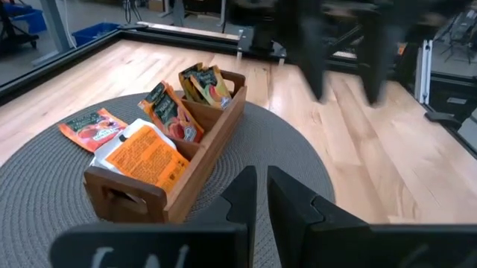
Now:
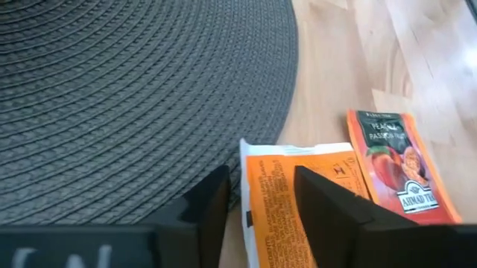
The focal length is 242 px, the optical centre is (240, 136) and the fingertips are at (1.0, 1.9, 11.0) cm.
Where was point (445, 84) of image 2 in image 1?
[450, 209]
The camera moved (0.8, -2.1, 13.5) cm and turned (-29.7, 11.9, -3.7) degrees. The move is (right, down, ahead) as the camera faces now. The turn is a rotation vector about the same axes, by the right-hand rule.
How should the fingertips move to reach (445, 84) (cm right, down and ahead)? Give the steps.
In image 1: (450, 209)
Lens distortion: small
Corrected for the turn = (450, 209) rotated by (29.7, -11.9, 3.7) degrees = (370, 89)
Parallax in x = 370 - 445 = -75 px
Pixels from centre = 370 - 240 = 130 px
Depth = (focal length · move right - pixels from centre · move ahead) / parallax = (242 · 0.8 - 130 · 13.5) / (-75) = (193.6 - 1755) / (-75) = -1561.4 / (-75) = 20.8 cm
Right of the camera ≈ 17.8 cm
Down from the camera ≈ -4.5 cm
Offset = (right, down, depth) - fingertips = (17.8, -4.5, 20.8) - (1.0, 1.9, 11.0) = (16.8, -6.4, 9.8) cm
Would closing now pinch that exact spot? no
